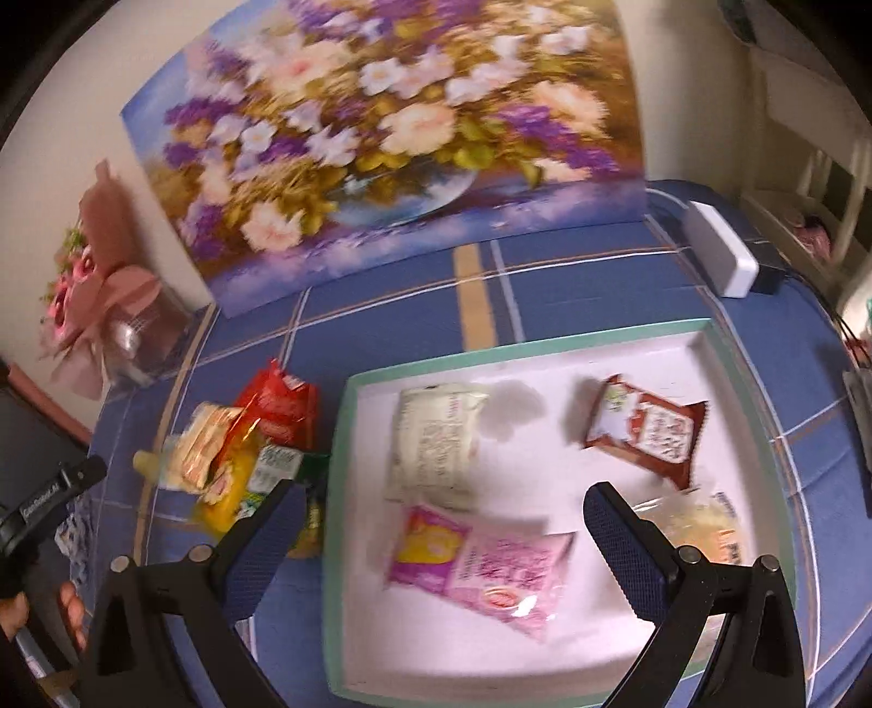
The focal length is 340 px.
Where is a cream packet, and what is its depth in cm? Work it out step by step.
Position in the image: (434, 444)
Edge pixels: (393, 438), (475, 449)
Size in the image = √((475 − 393)² + (449 − 438)²) = 83 px
True size ≈ 5.7 cm
Distance = focal length × true size / size in the image = 340 × 5.7 / 83 = 23.3 cm
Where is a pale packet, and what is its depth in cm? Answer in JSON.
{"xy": [703, 526], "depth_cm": 11.9}
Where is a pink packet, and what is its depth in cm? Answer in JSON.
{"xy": [480, 572], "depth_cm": 15.0}
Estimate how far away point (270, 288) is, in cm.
39.7
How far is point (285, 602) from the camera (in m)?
0.195
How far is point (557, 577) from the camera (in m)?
0.146
